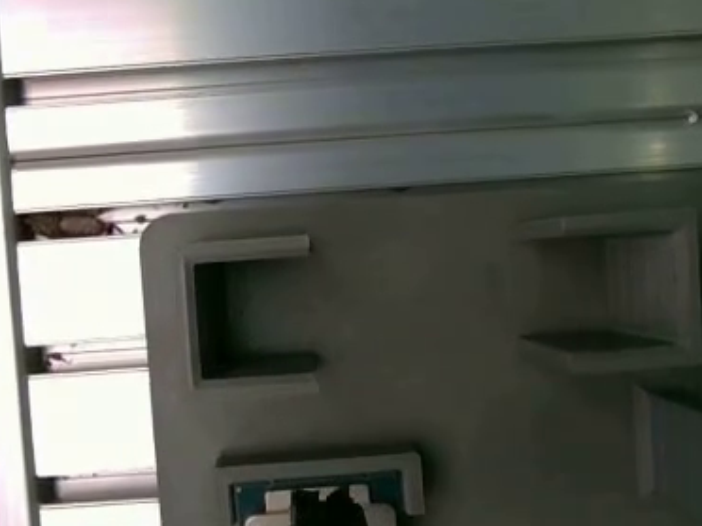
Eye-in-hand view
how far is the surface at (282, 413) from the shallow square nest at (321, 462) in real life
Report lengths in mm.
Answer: 20 mm.
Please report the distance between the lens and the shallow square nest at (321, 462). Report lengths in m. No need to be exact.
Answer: 0.21 m.
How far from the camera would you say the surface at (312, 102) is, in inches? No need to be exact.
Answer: 9 in.
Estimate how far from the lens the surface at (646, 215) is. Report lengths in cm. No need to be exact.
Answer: 19 cm.
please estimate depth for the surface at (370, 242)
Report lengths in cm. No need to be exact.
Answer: 22 cm.
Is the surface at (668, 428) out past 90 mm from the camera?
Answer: Yep.
